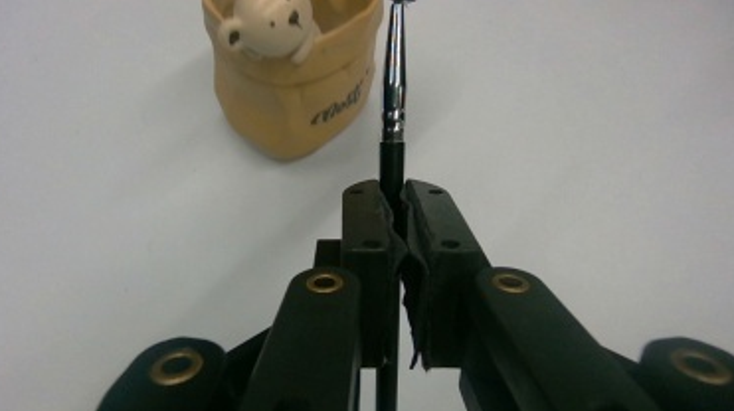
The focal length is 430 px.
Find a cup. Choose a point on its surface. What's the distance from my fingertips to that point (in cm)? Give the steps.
Where the fingertips would meet: at (400, 243), depth ≈ 11.2 cm
Cup: at (293, 97), depth ≈ 18.9 cm
Ahead = object depth − fingertip depth = 18.9 − 11.2 = 7.7 cm
Right of the fingertips ≈ -4.0 cm
Down from the fingertips ≈ -6.3 cm
Distance = √(ahead² + right² + down²) = √(7.7² + (-4.0)² + (-6.3)²) = 10.7 cm
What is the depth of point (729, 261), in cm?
23.3
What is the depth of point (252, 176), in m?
0.234
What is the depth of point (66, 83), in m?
0.246
